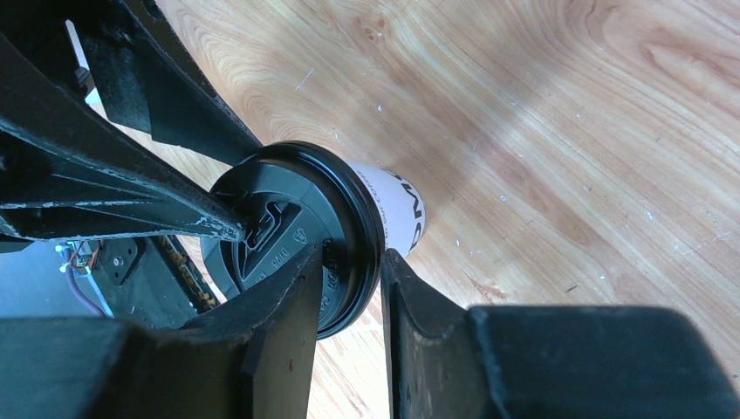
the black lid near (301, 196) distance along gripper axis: 1.8 cm
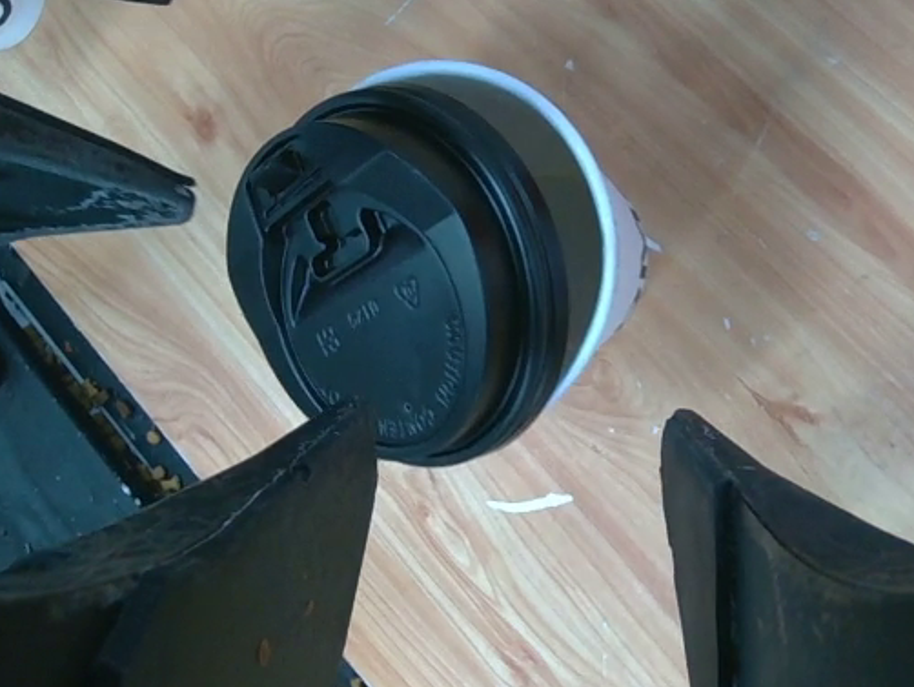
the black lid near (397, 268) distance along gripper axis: 3.3 cm
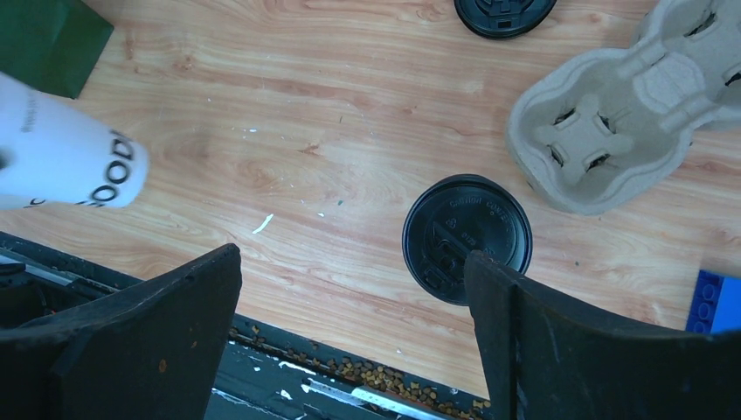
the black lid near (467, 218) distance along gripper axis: 7.4 cm
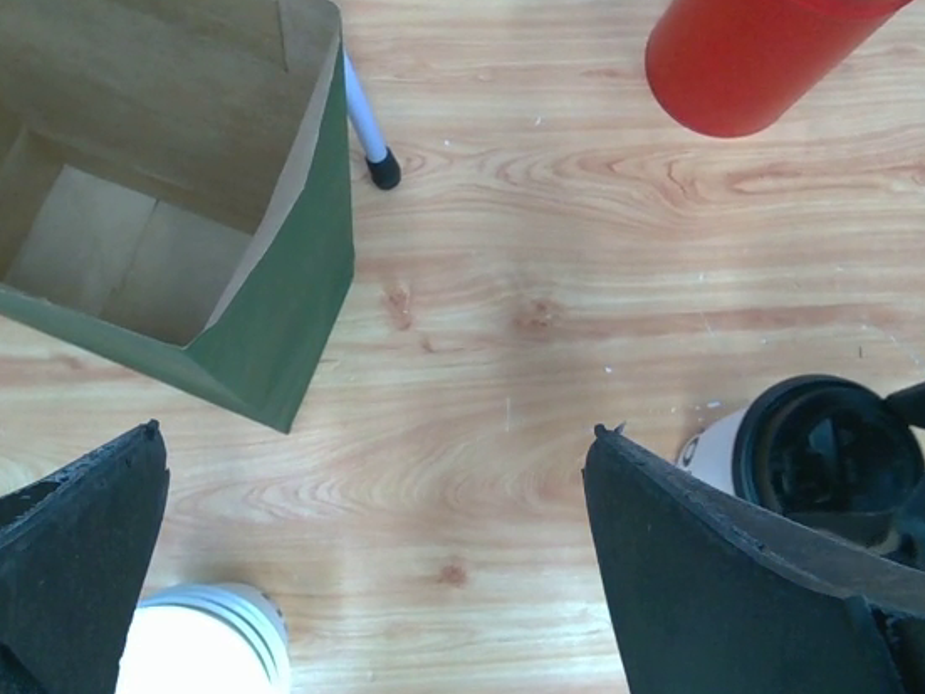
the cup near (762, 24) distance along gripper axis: 30.3 cm
